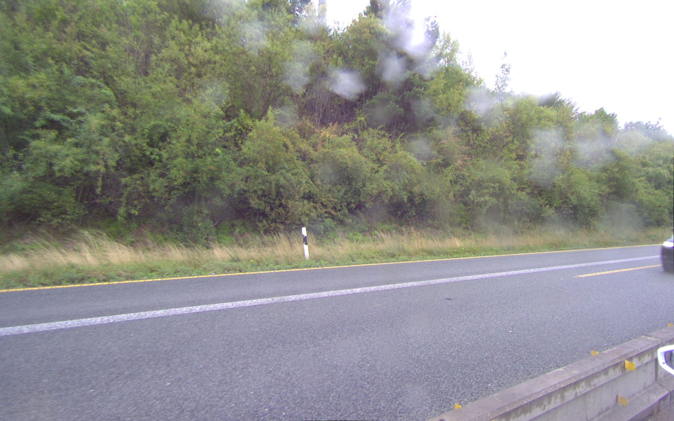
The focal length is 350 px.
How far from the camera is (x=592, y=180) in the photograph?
2687 centimetres

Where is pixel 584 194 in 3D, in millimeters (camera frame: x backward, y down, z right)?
(-25144, -1289, 17840)

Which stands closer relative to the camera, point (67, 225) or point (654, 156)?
point (67, 225)

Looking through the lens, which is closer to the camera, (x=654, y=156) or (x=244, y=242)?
(x=244, y=242)

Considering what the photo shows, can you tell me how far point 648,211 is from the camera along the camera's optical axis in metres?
29.9

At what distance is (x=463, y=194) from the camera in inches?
804

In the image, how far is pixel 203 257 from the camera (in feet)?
28.6

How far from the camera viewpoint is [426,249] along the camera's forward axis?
490 inches

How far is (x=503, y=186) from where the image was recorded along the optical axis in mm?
20262

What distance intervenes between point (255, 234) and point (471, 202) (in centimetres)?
1303

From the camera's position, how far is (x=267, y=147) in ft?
40.0

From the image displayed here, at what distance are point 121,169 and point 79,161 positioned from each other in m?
1.21

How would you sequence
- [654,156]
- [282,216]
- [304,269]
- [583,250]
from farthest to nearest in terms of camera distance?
[654,156] > [583,250] > [282,216] > [304,269]

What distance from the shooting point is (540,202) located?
70.6ft

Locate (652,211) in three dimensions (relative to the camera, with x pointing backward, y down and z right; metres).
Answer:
(-29.84, -0.14, 27.03)

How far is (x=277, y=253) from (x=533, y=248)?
1110 centimetres

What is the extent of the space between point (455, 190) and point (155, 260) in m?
15.1

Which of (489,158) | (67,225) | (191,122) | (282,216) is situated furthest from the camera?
(489,158)

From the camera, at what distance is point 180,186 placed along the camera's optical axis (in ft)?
34.6

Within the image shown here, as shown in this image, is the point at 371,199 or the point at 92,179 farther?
the point at 371,199

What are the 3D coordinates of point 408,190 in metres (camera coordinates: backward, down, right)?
(-16.70, -1.06, 3.34)

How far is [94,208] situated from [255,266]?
613 centimetres

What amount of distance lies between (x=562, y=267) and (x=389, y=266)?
16.3ft
